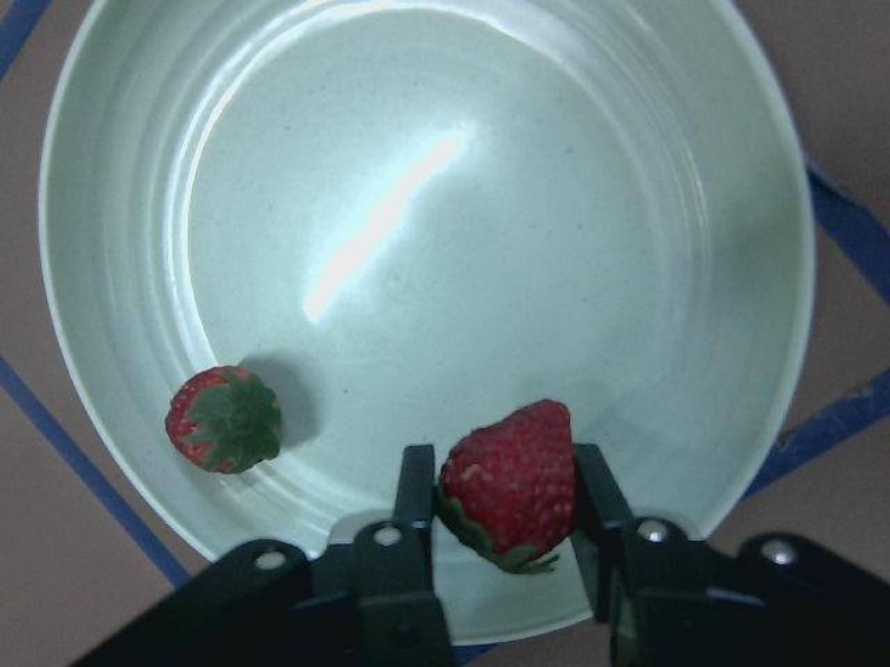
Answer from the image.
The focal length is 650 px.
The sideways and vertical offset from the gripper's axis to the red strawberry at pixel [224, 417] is seven centimetres to the left and one centimetre up.
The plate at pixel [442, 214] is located seven centimetres from the end effector's fingertips.
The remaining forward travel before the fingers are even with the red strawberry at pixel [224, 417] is two centimetres.
